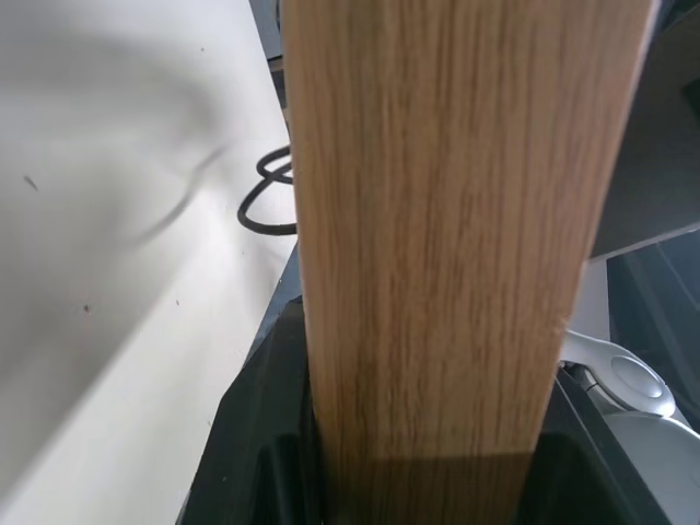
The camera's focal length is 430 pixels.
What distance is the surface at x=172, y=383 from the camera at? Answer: approximately 232mm
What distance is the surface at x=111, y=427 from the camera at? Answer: approximately 186mm
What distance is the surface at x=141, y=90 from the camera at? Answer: approximately 250mm
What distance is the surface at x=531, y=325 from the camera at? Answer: approximately 55mm
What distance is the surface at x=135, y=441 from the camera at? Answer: approximately 198mm
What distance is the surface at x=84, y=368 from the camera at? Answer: approximately 178mm
